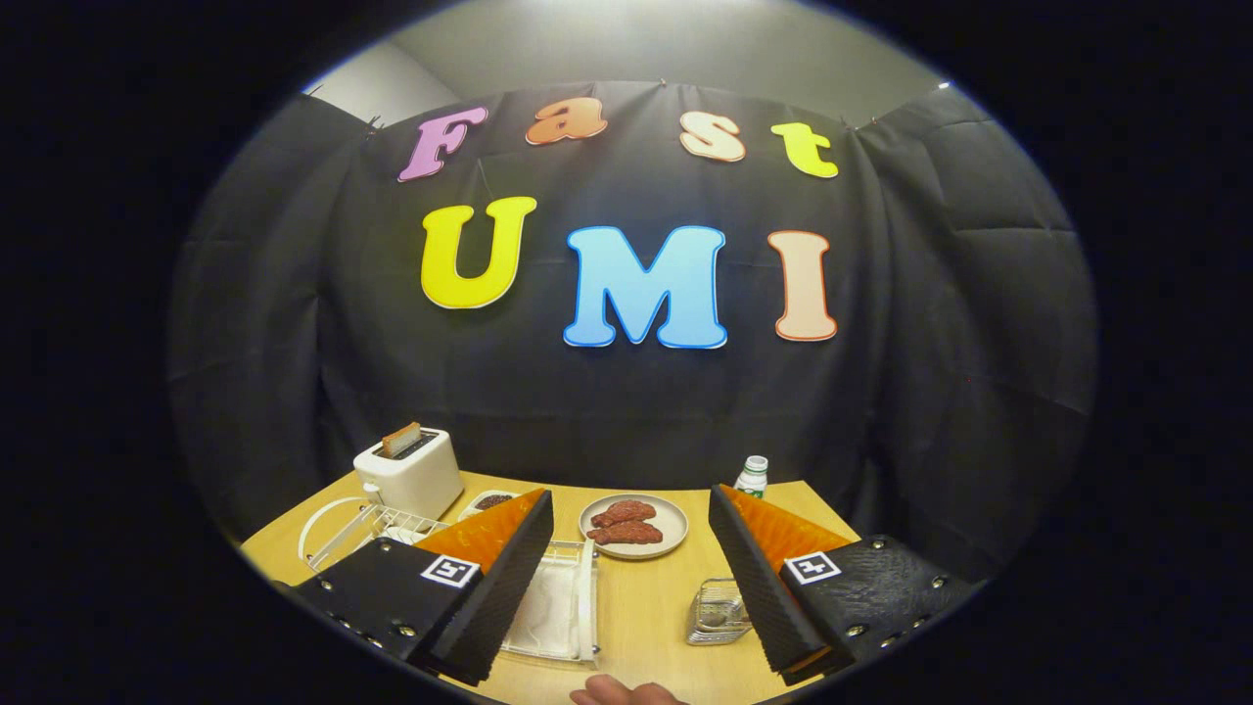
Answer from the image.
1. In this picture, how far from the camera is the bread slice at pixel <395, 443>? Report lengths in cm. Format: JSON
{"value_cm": 44.9}
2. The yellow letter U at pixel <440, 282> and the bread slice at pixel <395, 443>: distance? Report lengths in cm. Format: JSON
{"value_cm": 44.1}
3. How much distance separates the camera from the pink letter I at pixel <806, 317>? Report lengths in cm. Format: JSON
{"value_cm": 65.6}
